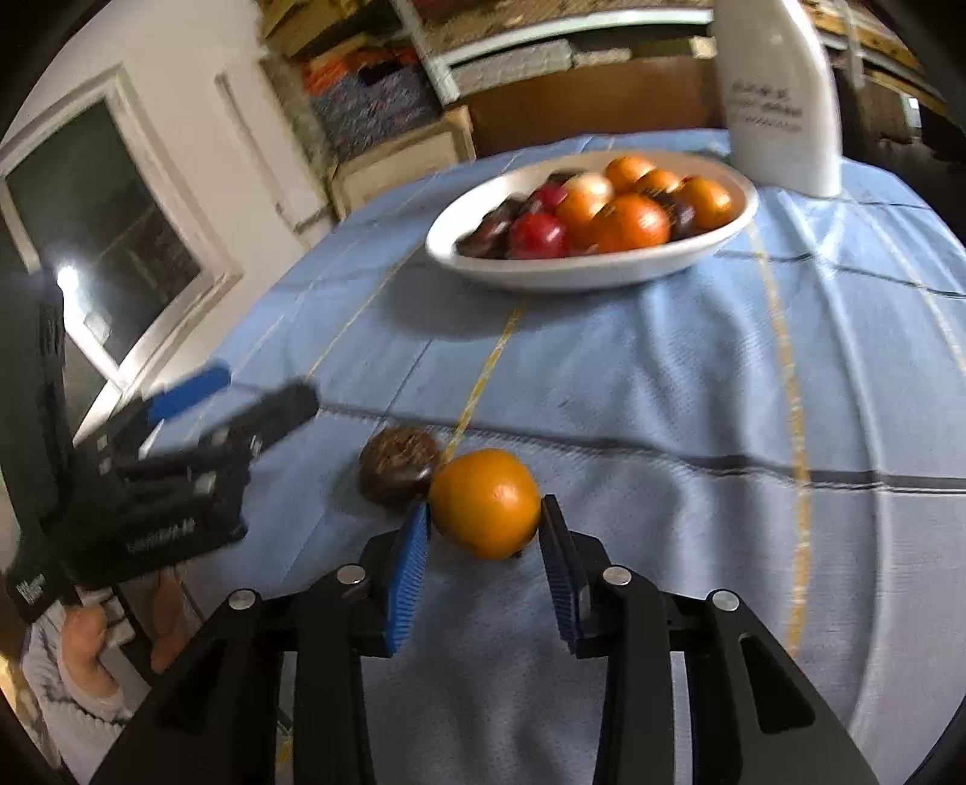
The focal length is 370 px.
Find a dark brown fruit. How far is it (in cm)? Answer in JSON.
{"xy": [399, 462], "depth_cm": 15.0}
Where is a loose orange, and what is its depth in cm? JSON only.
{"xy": [486, 505], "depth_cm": 10.8}
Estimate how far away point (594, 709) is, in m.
0.084
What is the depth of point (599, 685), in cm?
9.0
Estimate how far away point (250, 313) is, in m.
0.452
